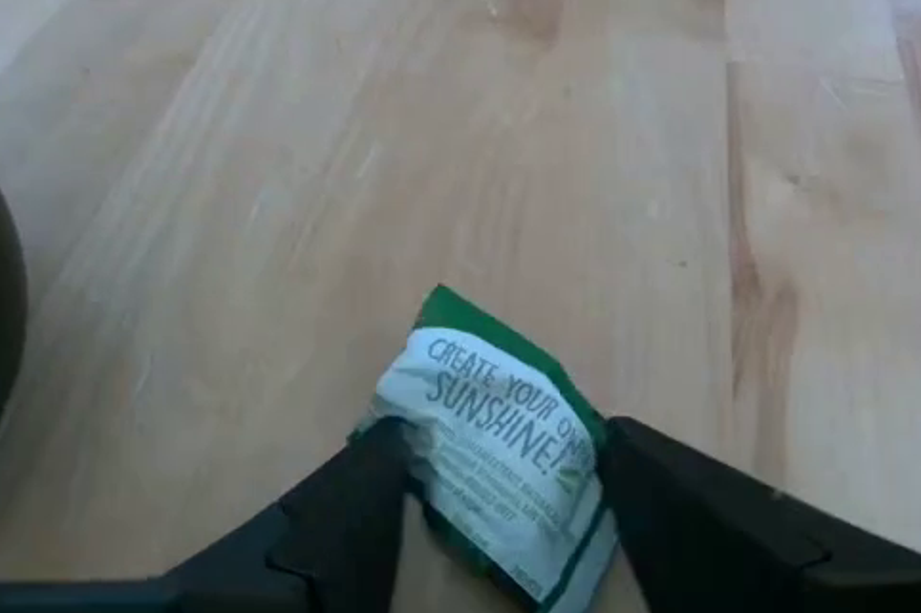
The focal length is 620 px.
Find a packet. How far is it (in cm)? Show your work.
Location: (503, 436)
Endpoints: (398, 357), (611, 555)
Apparent span = √((611 − 398)² + (555 − 357)²) = 291 px
True span ≈ 4.9 cm
Distance from the camera = focal length × true span / apparent span = 620 × 4.9 / 291 = 10.4 cm
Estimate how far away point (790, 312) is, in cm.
13.5
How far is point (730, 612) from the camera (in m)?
0.068
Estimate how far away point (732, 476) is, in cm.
8.0
